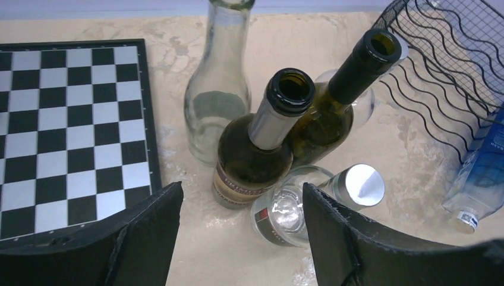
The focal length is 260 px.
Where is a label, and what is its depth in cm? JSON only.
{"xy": [261, 217], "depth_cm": 32.7}
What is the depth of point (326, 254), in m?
0.101
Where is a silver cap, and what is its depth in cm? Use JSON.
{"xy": [361, 184], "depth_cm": 18.9}
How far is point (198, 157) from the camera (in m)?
0.386
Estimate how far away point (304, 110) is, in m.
0.153
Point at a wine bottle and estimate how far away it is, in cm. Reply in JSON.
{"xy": [254, 154], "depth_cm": 21.4}
